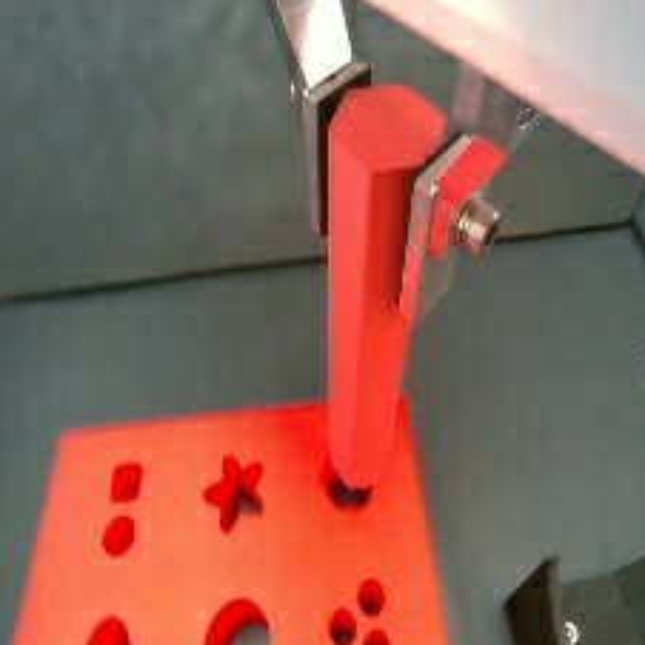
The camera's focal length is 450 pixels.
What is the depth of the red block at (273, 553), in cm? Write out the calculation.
Physical size ≈ 22.7 cm
Endpoints: (35, 553), (429, 553)
Apparent size = 429 − 35 = 394 px
Depth = focal length × physical size / apparent size = 450 × 22.7 / 394 = 25.9 cm
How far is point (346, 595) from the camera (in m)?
0.25
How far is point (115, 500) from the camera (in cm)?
27.5
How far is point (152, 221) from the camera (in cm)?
39.8
